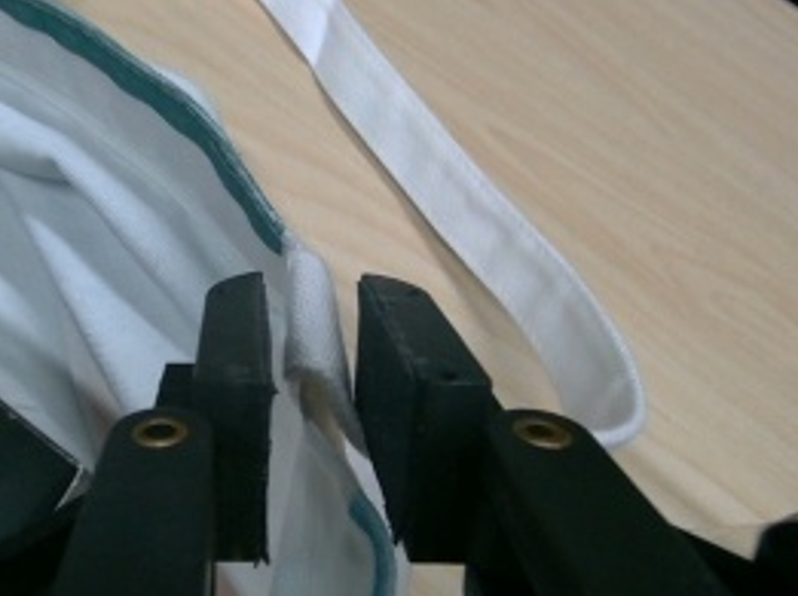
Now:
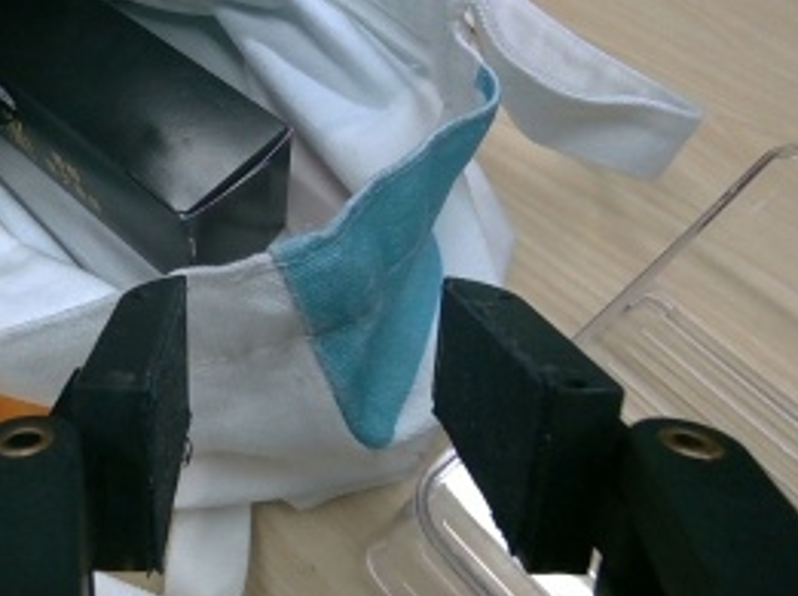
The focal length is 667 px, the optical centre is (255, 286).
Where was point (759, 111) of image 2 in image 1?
[699, 235]
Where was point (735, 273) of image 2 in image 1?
[678, 491]
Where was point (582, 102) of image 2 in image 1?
hidden
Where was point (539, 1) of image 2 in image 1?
[441, 73]
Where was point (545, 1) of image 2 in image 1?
[448, 73]
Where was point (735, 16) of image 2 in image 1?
[668, 90]
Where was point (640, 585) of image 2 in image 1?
on the gripper
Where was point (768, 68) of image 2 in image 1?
[707, 168]
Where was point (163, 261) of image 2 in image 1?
out of view
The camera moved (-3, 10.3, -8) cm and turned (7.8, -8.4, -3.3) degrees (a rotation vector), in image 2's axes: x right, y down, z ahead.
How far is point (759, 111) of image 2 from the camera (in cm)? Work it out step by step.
In image 1: (699, 235)
Lens distortion: small
Corrected for the turn = (699, 235) rotated by (-7.8, 8.4, 3.3) degrees = (857, 357)
Parallax in y = 357 - 111 = 246 px
Pixels from centre = 357 - 286 = 71 px
Depth = (focal length · move down - pixels from centre · move ahead) / parallax = (667 · 10.3 - 71 · (-8)) / 246 = (6870.1 - (-568)) / 246 = 7438.1 / 246 = 30.2 cm
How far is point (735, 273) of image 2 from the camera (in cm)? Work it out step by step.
In image 1: (678, 491)
Lens distortion: small
Corrected for the turn = (678, 491) rotated by (-7.8, 8.4, 3.3) degrees = (845, 660)
Parallax in y = 660 - 273 = 387 px
Pixels from centre = 660 - 286 = 374 px
Depth = (focal length · move down - pixels from centre · move ahead) / parallax = (667 · 10.3 - 374 · (-8)) / 387 = (6870.1 - (-2992)) / 387 = 9862.1 / 387 = 25.5 cm
